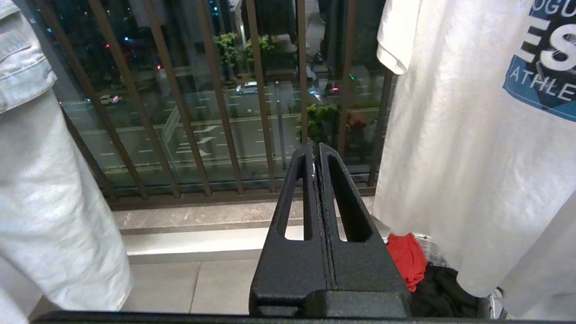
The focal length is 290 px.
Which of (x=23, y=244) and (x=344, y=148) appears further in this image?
(x=344, y=148)

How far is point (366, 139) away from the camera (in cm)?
106.5

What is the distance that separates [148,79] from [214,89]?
20.1 cm

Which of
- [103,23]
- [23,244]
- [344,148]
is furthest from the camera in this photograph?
[344,148]

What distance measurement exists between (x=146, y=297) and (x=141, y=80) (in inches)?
34.86

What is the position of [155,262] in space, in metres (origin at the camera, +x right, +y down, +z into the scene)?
(-0.598, 0.434, 1.318)

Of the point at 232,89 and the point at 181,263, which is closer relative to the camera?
the point at 232,89

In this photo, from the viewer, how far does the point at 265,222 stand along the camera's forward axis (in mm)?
1132

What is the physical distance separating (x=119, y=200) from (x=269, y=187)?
24.77 inches

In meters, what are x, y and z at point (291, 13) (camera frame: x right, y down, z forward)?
(0.010, -0.415, 0.791)

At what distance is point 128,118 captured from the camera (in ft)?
3.251

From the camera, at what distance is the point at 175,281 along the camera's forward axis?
1.257 metres

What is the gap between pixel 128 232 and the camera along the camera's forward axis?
1.171m

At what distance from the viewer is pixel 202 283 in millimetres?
1242

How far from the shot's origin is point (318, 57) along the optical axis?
0.871 metres

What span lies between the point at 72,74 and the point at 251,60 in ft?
1.814

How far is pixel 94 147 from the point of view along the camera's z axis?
107.4 cm
